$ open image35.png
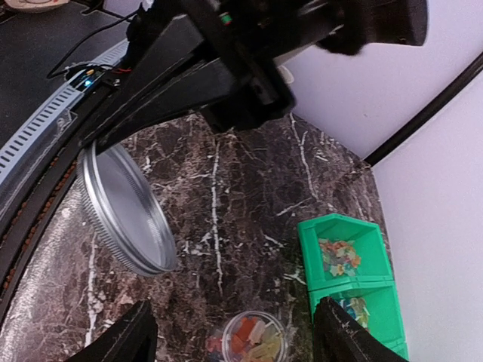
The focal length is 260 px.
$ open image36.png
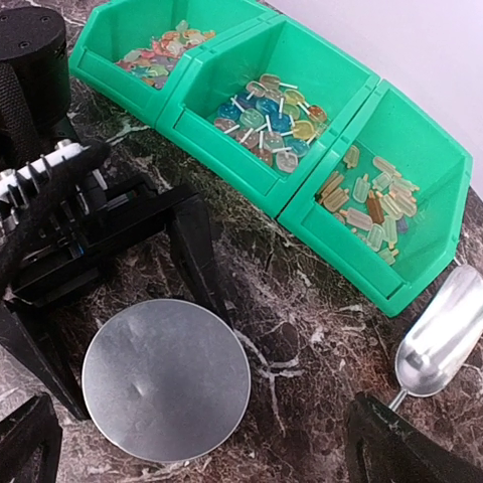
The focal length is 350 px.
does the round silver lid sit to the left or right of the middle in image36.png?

left

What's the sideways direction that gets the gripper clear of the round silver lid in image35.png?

right

